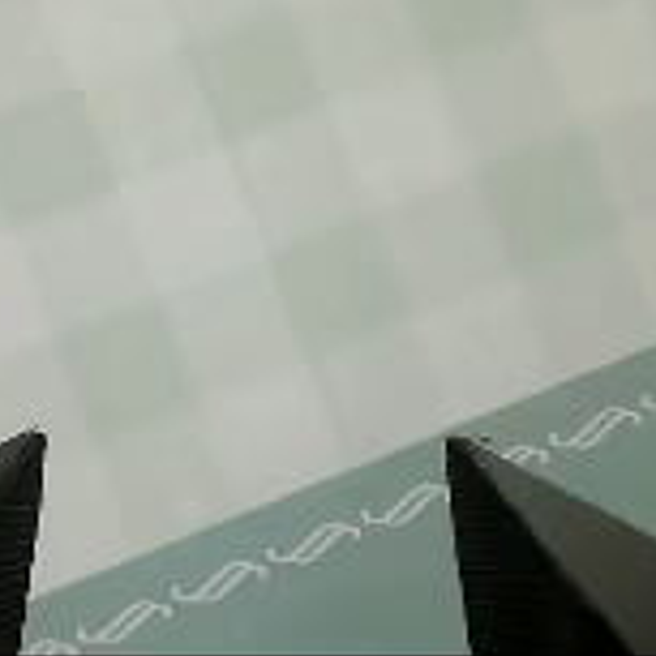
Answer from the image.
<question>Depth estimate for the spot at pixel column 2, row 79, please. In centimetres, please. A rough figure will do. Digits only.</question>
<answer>34</answer>
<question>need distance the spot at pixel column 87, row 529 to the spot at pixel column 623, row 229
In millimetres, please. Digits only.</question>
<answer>211</answer>
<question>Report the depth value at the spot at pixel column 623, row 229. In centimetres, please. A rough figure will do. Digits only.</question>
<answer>36</answer>
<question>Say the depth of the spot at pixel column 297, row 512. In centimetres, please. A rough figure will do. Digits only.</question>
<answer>35</answer>
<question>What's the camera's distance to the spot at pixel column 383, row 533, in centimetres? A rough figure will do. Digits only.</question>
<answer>35</answer>
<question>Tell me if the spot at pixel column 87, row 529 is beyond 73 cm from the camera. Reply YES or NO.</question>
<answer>NO</answer>
